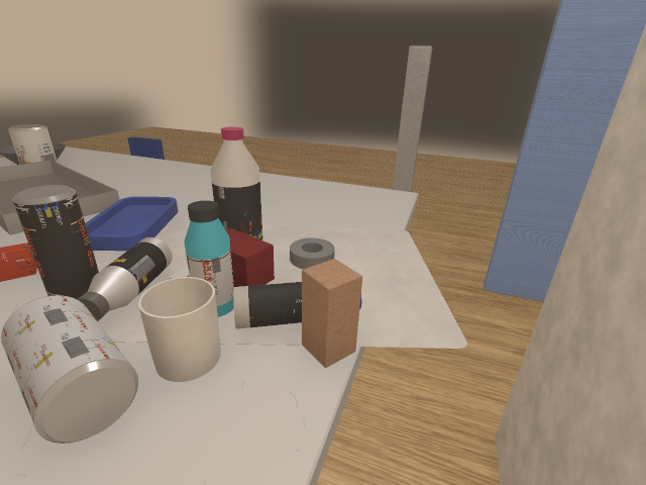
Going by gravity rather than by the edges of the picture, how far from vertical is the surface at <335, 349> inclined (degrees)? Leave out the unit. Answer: 0
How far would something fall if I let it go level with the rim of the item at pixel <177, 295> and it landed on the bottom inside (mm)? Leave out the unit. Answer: 69
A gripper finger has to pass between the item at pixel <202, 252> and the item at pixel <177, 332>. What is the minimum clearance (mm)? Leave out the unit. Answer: 30
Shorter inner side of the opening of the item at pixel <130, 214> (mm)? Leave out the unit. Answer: 88
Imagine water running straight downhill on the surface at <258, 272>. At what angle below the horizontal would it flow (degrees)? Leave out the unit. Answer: 90
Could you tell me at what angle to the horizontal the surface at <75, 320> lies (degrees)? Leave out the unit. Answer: 26
